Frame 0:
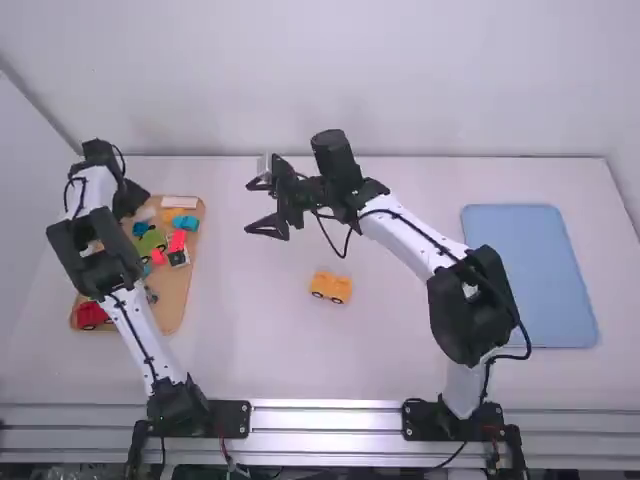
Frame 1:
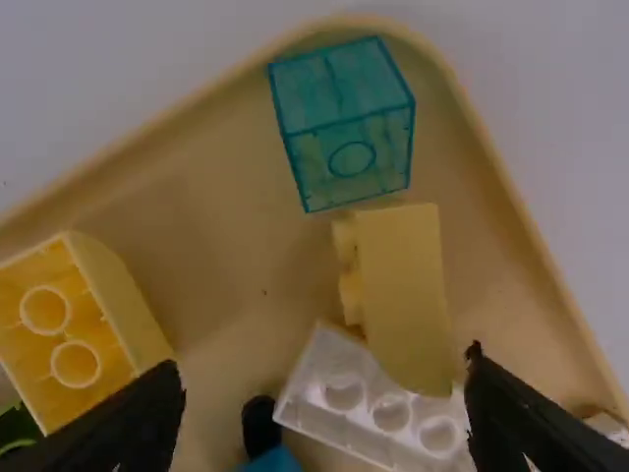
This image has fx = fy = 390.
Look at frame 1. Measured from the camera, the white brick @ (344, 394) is 11.4 cm away.
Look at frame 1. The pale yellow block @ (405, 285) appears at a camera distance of 9.1 cm.
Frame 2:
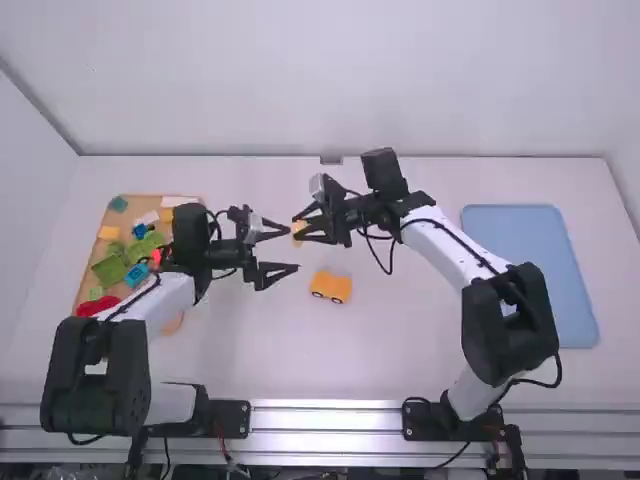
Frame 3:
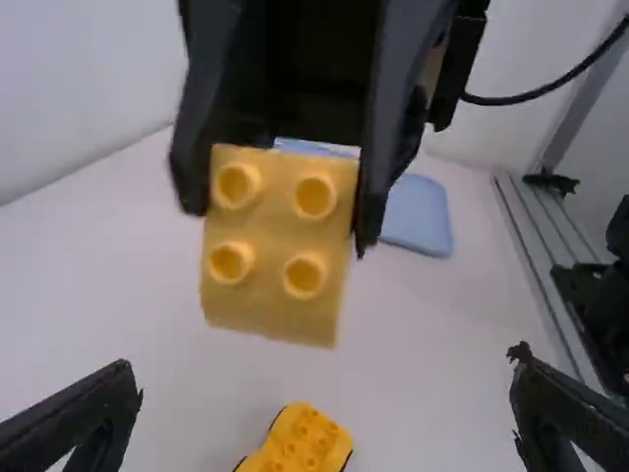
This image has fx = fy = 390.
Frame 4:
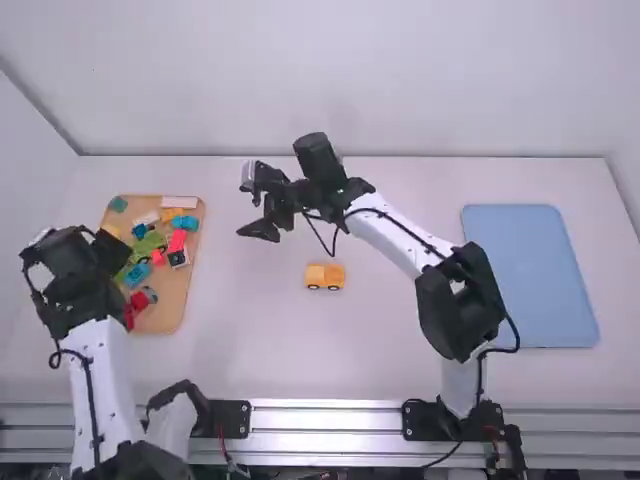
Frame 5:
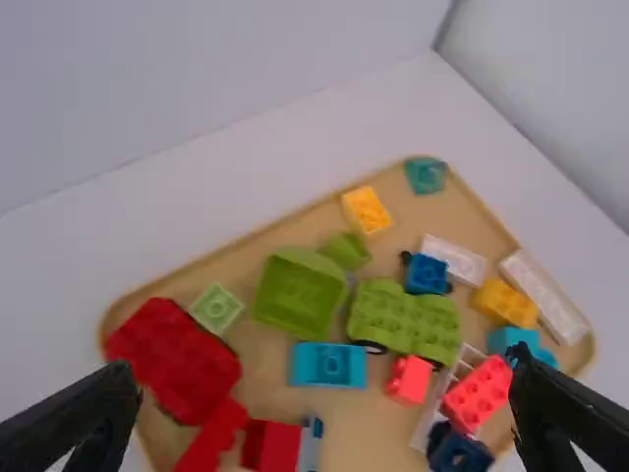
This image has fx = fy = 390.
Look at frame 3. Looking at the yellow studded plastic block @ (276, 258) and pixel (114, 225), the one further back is pixel (114, 225).
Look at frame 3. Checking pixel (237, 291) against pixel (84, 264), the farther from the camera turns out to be pixel (84, 264).
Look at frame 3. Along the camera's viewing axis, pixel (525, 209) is 71.5 cm out.
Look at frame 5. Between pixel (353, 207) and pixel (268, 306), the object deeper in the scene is pixel (353, 207).
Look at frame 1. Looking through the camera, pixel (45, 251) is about 9.9 cm away.
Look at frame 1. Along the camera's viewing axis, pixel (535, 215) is 12.5 cm out.
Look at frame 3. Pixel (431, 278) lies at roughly 51.6 cm from the camera.
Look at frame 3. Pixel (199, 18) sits 8.2 cm from the camera.
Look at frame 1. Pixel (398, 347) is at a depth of 9.3 cm.
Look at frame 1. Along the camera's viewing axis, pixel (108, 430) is 6.4 cm out.
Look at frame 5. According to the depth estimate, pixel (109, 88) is 31.1 cm from the camera.
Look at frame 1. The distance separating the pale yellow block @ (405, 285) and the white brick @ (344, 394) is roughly 4.4 cm.
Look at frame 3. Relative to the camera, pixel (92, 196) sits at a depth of 50.3 cm.
